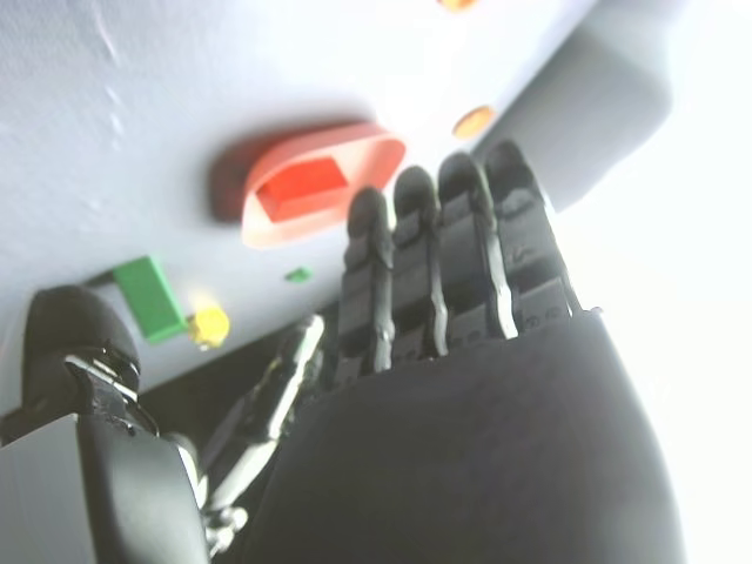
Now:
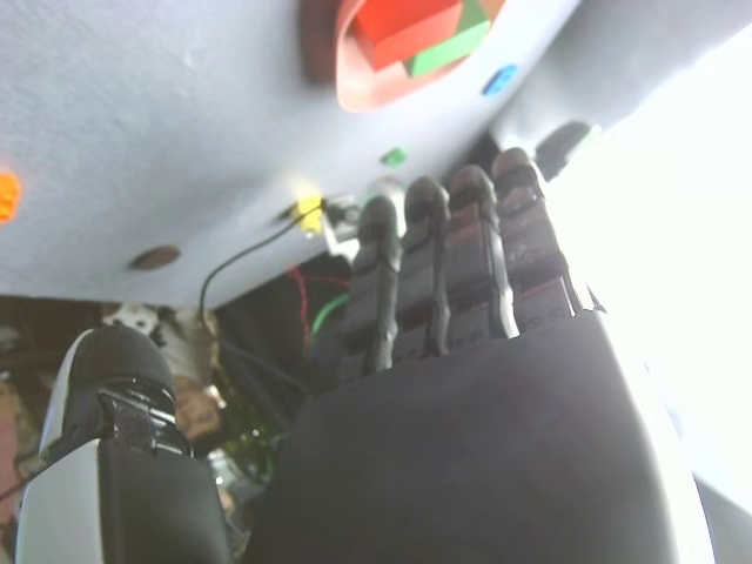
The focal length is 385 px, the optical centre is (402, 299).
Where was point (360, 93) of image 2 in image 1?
[264, 235]
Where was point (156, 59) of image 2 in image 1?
[59, 202]
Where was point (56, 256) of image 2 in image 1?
out of view
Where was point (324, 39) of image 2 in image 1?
[234, 192]
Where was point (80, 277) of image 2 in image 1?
out of view
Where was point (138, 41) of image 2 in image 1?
[42, 189]
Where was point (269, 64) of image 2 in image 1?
[177, 208]
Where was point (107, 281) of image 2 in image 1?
out of view
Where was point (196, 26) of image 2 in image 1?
[107, 180]
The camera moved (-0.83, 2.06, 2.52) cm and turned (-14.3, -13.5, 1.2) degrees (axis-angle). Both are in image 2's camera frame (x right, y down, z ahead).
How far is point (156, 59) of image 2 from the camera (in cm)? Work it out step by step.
Match in image 1: (59, 202)
Lens distortion: small
With the camera's turn undone = (59, 202) rotated by (14.3, 13.5, -1.2) degrees = (172, 123)
Shift in y = 123 - 59 = 64 px
Pixels from centre = 123 - 299 = -176 px
Depth = (focal length * move down - pixels from centre * move ahead) / shift = (385 * 2.06 - (-176) * 2.52) / 64 = (793.1 - (-443.52)) / 64 = 1236.62 / 64 = 19.3 cm
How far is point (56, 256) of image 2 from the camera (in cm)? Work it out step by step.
Match in image 1: out of view, so can't triangulate
Estimated depth: about 30.7 cm
